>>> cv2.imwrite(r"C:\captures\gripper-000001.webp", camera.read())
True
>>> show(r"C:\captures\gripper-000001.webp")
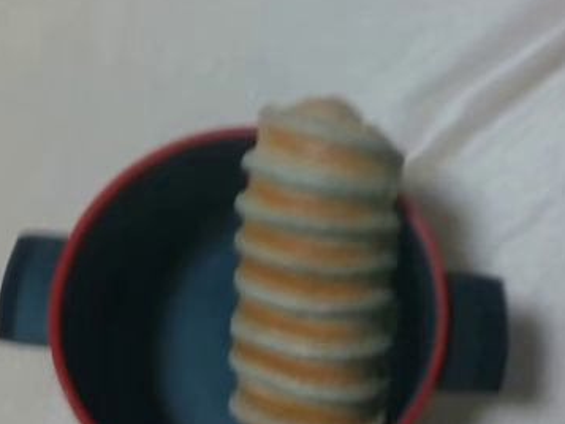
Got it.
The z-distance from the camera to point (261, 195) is 34.3 cm.
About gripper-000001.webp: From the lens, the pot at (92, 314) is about 37.3 cm away.
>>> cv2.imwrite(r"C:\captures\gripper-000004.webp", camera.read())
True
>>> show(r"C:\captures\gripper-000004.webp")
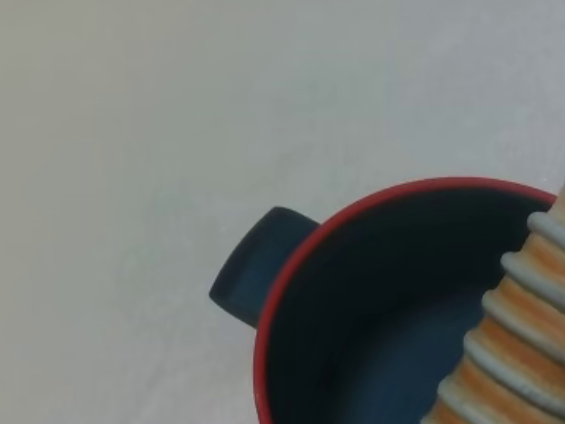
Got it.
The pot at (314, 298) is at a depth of 34.7 cm.
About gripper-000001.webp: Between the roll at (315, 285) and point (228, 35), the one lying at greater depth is point (228, 35).
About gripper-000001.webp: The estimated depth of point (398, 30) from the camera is 46.7 cm.
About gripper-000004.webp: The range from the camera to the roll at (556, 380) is 29.7 cm.
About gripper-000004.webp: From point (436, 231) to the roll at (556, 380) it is 8.8 cm.
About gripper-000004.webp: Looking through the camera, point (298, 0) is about 49.1 cm away.
